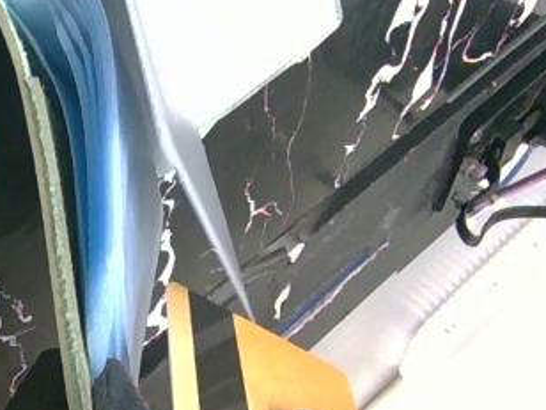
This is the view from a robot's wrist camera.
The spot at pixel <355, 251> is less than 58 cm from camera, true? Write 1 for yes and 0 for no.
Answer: 1
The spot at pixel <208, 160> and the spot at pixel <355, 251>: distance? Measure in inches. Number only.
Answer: 7.7
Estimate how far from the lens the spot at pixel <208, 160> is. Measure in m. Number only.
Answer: 0.239
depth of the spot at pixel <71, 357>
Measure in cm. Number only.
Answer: 10.6
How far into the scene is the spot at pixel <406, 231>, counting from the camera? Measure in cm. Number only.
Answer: 46.8
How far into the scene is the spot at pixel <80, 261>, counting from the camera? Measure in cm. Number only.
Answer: 10.8
